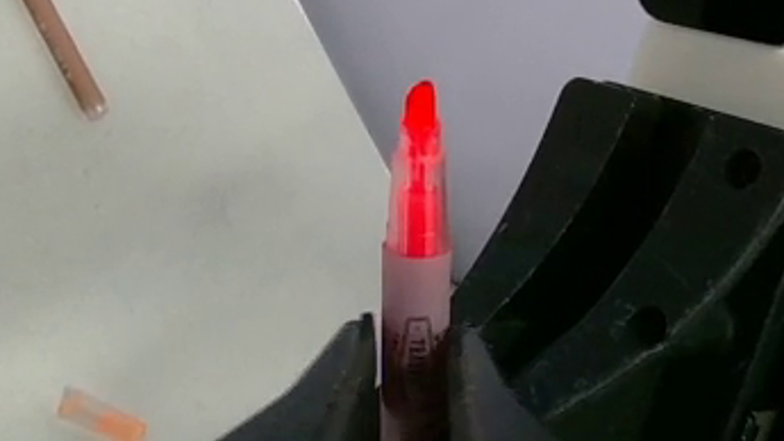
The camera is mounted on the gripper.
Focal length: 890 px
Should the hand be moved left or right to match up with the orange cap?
Left.
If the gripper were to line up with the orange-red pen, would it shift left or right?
Left.
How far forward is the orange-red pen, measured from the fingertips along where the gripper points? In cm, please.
Approximately 27.9 cm.
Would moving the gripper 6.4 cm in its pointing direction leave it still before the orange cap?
Yes.
